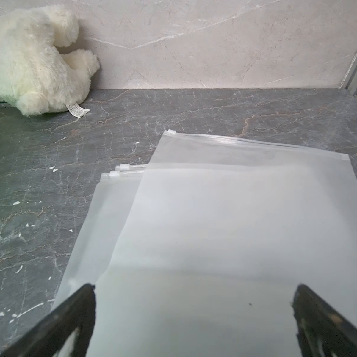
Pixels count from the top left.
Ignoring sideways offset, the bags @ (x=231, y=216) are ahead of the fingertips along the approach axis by 10.0 cm.
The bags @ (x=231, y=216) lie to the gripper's right.
